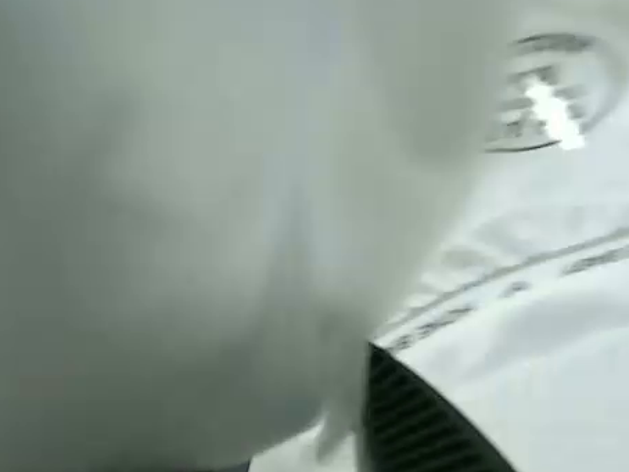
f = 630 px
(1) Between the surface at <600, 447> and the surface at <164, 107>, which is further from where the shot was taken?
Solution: surface at <600, 447>
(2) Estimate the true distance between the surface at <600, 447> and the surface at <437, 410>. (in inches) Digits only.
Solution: 2.9
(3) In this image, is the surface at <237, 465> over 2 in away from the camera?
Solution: Yes.
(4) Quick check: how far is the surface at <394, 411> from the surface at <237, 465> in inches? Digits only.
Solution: 1.2
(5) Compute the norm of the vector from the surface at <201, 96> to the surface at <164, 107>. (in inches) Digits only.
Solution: 0.3
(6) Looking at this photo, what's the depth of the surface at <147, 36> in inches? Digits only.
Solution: 5.1
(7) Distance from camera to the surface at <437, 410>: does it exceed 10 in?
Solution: No.
